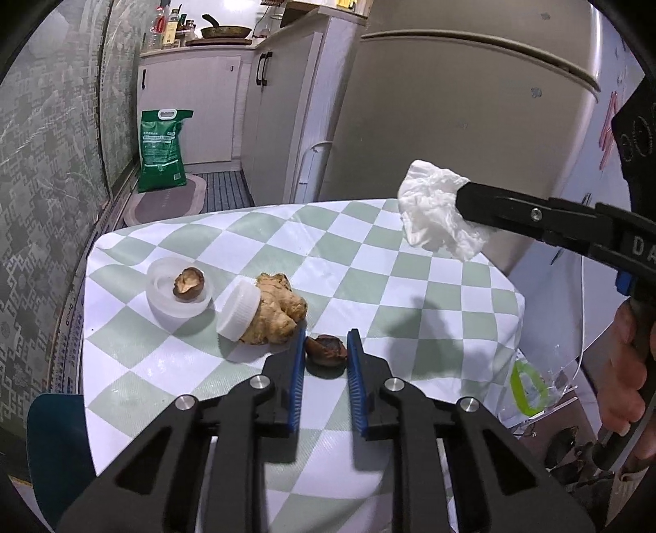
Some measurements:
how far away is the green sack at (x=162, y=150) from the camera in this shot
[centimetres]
92.0cm.
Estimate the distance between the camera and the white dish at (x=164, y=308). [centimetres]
11.3cm.
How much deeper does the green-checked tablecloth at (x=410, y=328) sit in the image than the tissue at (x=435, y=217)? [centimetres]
4.5cm.
